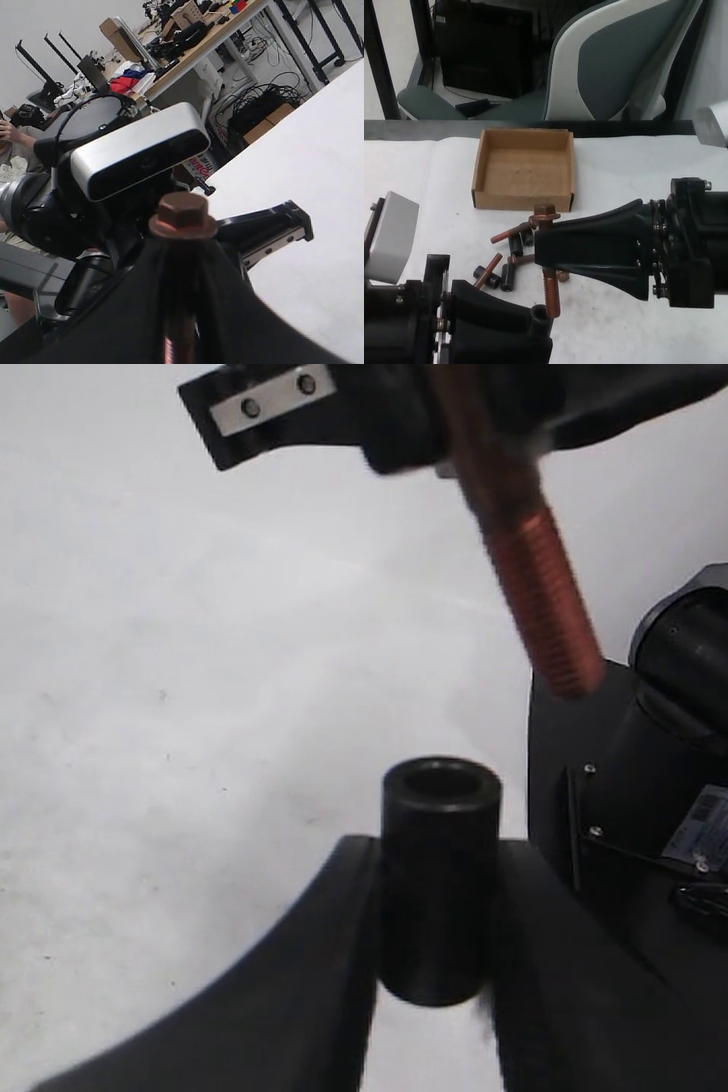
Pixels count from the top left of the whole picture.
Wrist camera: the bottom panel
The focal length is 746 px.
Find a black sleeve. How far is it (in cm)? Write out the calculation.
Position in the image: (441, 879)
Endpoints: (434, 1008), (443, 756)
Apparent span = √((443 − 434)² + (1008 − 756)²) = 252 px
True span ≈ 3.7 cm
Distance from the camera = focal length × true span / apparent span = 746 × 3.7 / 252 = 11.0 cm
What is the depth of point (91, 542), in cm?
62.4
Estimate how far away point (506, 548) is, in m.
0.096
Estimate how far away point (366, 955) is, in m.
0.101
